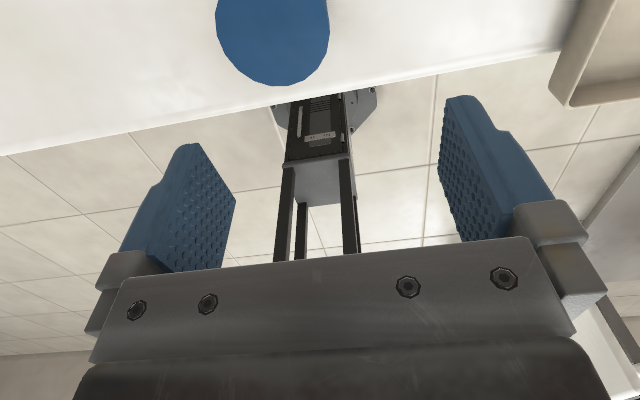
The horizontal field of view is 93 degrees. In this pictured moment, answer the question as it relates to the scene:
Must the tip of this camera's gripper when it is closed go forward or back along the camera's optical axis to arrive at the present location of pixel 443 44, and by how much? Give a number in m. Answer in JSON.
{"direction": "forward", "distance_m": 0.096}

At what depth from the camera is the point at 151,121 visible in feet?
0.920

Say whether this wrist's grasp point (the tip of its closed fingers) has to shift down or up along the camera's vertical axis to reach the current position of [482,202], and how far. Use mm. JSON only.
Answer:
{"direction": "down", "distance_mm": 19}

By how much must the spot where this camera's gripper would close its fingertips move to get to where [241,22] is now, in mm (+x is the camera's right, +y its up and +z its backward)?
(-39, 66, -15)

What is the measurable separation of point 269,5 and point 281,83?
0.039 metres

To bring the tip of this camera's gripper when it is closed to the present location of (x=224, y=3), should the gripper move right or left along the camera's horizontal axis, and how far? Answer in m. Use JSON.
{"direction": "left", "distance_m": 0.045}

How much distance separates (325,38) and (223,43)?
51 millimetres

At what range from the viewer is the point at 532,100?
112.2 cm

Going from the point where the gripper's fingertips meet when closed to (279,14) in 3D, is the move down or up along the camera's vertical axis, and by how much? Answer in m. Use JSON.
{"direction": "up", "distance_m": 0.068}

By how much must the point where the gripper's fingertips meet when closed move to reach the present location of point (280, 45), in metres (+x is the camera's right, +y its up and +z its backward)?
(-0.021, 0.058, -0.021)

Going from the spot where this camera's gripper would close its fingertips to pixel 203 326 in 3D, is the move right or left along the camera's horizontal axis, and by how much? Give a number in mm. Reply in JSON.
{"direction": "left", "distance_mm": 26}

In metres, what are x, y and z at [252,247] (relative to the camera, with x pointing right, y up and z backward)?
(-0.419, -0.295, -1.903)

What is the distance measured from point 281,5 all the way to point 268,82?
4.0 centimetres

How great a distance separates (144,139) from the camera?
126.1 centimetres

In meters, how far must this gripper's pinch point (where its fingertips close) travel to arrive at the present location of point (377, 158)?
1.245

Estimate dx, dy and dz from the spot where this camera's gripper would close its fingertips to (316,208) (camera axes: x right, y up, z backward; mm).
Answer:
(-20, -63, -1476)

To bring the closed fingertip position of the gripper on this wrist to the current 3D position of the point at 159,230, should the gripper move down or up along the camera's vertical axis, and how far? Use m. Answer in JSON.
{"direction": "down", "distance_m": 0.028}

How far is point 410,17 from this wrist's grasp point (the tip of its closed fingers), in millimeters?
149

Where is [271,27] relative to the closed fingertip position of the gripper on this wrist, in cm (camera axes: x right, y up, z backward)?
(-2.5, 6.4, -1.5)

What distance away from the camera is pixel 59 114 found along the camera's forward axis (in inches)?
10.74
